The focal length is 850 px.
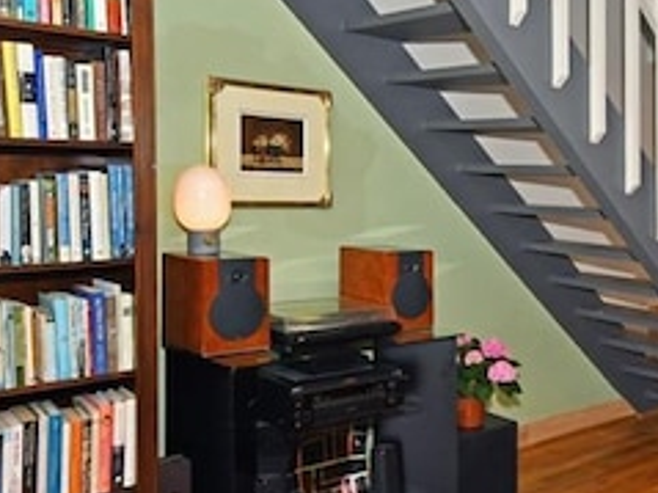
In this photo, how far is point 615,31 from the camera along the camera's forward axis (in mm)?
4435

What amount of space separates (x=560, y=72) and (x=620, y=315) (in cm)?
164

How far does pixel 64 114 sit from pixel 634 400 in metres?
3.35

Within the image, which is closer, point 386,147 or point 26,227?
point 26,227

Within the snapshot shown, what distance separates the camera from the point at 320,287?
346 cm

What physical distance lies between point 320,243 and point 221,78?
76 centimetres

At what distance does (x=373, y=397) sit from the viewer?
288cm

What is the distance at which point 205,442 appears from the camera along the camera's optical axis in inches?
110

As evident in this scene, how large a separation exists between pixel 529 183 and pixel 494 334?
77cm

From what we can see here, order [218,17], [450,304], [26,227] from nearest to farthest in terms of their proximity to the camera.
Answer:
1. [26,227]
2. [218,17]
3. [450,304]

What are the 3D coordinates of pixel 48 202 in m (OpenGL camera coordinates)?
(-0.73, 0.13, -2.44)

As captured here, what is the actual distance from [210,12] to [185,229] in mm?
779

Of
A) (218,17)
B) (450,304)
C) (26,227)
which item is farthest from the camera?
(450,304)

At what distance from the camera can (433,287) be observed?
3430mm

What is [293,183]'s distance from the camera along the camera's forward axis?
3.33m

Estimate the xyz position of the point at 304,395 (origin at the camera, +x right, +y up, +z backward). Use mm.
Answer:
(-59, -455, -2737)

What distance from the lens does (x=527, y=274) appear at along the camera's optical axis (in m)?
4.02

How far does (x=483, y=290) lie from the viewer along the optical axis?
3.95m

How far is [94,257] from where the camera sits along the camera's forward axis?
2493 millimetres

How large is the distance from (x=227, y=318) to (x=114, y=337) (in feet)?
1.11

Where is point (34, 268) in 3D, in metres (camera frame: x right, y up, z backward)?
(-0.76, -0.05, -2.44)

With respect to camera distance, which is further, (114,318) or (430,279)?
(430,279)

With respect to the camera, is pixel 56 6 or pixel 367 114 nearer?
pixel 56 6
